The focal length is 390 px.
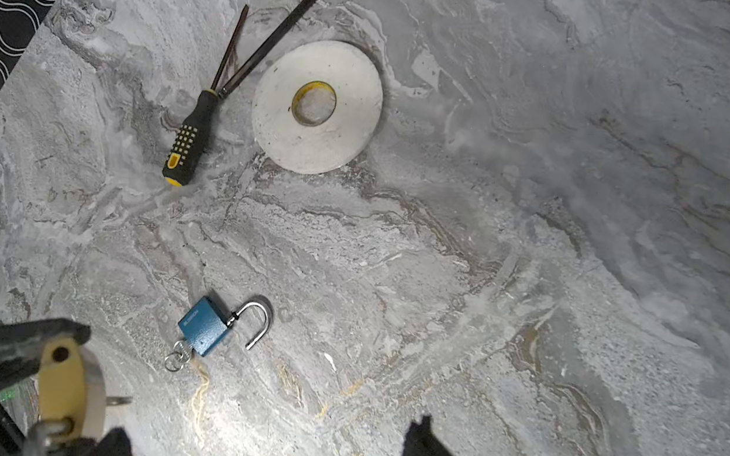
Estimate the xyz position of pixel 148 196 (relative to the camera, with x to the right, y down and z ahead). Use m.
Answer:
(-0.219, -0.030, 0.360)

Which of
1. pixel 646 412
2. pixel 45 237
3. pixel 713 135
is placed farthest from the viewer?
pixel 45 237

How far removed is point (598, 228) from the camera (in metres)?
0.328

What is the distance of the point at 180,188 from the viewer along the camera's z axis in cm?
35.9

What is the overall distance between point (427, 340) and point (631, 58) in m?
0.249

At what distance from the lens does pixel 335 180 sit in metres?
0.349

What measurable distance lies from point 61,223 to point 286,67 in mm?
288

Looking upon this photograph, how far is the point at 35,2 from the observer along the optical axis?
45.4 cm

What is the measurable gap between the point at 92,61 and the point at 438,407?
19.21 inches

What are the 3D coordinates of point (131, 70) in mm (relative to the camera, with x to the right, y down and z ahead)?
(-260, -167, 391)

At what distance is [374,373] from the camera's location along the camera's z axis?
12.46 inches

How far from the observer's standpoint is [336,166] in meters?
0.347

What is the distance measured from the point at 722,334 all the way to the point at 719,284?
2.9 centimetres

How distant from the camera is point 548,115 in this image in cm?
34.7

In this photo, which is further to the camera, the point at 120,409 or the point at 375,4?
the point at 375,4

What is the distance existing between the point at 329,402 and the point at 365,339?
0.181 feet

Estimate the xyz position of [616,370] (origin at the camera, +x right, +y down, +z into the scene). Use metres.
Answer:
(0.159, 0.088, 0.309)

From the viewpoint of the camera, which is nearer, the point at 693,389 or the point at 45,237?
the point at 693,389

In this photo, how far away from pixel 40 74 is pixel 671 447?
0.663 metres

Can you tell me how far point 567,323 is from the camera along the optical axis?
31.7 cm

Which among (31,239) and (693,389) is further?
(31,239)

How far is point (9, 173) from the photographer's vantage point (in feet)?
1.246

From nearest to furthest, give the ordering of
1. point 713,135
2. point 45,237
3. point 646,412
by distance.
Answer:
point 646,412, point 713,135, point 45,237
